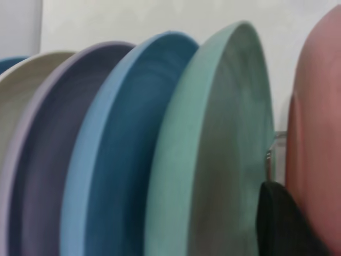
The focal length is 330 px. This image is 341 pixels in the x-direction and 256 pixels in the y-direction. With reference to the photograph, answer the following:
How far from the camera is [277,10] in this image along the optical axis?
0.24m
